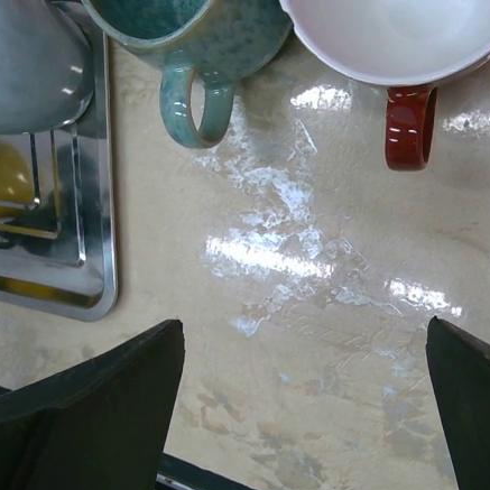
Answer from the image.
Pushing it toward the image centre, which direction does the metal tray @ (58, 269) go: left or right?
Right
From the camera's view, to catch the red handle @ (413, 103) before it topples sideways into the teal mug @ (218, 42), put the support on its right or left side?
Left
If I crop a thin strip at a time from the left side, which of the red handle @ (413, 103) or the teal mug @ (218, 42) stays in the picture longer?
The red handle
